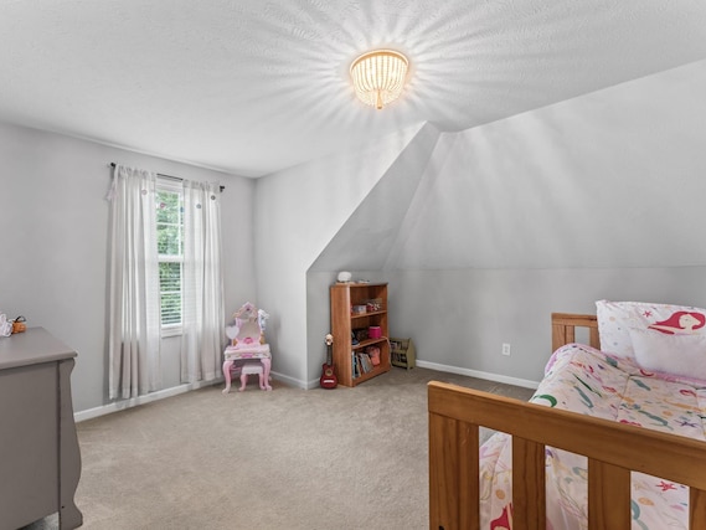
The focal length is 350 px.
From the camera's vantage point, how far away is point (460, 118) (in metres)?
2.47

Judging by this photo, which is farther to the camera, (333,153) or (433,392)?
(333,153)

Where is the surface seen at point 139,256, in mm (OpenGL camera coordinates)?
(-1854, 76, -2921)

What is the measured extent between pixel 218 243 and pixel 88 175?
1.20 metres

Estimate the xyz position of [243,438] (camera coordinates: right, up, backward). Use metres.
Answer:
(-0.78, -1.23, -2.41)

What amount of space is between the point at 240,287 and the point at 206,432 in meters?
1.62

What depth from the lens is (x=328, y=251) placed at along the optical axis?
11.0 ft

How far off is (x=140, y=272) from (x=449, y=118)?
9.18ft

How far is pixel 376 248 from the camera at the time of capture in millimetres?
3916

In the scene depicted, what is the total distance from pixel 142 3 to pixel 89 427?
280 cm

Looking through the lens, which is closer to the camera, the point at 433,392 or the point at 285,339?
the point at 433,392

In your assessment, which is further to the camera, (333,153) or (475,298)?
(475,298)

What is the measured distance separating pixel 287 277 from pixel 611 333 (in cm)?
278

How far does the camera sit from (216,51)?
63.4 inches

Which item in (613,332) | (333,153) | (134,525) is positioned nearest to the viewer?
(134,525)

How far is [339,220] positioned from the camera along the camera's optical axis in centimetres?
317

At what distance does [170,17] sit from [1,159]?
6.45ft

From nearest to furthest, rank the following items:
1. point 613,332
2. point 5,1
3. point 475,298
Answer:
point 5,1 < point 613,332 < point 475,298

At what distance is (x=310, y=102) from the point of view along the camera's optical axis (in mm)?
2139

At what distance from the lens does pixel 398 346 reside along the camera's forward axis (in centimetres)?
420

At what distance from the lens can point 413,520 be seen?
165 cm

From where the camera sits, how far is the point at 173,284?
3235mm

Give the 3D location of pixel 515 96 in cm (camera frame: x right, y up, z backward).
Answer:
(99, 103, -216)
